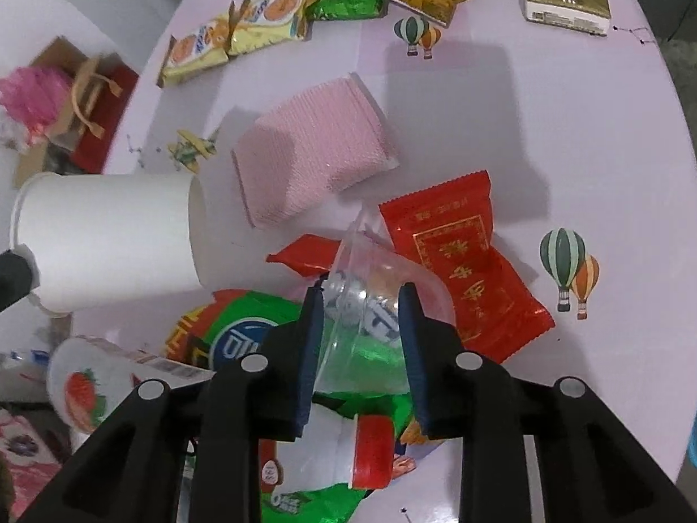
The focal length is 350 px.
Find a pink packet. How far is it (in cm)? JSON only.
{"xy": [317, 150], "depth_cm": 22.9}
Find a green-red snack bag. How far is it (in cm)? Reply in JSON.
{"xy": [231, 337], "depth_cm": 19.2}
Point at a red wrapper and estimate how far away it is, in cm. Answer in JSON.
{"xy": [464, 257], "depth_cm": 19.2}
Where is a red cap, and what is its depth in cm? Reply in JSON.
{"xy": [370, 452], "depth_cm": 12.8}
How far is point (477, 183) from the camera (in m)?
0.191
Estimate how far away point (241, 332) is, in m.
0.193
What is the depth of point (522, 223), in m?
0.199
